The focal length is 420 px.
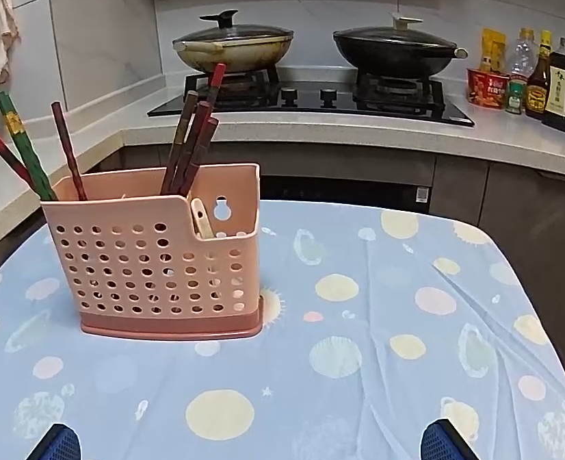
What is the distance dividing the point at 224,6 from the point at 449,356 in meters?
1.29

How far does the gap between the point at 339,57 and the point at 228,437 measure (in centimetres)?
126.0

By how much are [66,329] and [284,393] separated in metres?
0.23

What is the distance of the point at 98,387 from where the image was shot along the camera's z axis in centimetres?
32.0

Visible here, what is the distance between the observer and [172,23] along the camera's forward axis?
4.291 feet

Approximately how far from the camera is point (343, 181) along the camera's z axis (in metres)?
0.89

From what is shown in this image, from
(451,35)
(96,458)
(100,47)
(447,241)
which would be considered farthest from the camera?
(451,35)

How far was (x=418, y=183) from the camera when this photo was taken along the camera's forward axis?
2.827 ft

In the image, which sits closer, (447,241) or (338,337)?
(338,337)

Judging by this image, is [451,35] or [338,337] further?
[451,35]

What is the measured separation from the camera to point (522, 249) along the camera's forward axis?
34.67 inches

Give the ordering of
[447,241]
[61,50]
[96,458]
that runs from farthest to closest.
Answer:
[61,50] > [447,241] > [96,458]

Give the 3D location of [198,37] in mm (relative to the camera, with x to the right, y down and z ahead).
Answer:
(-207, -513, 1019)

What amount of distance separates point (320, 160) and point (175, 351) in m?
0.59

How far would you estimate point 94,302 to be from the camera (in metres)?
0.37

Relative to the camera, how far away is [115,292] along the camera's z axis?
0.36 meters

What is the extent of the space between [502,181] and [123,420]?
837 mm

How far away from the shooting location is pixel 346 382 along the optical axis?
12.96 inches

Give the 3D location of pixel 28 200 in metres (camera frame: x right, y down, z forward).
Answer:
(-0.404, -0.063, 0.598)

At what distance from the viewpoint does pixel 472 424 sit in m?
0.29

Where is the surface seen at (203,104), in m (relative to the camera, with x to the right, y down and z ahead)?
(-0.050, -0.084, 0.268)

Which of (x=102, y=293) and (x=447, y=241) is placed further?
(x=447, y=241)

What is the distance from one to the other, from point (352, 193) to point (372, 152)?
0.10 metres
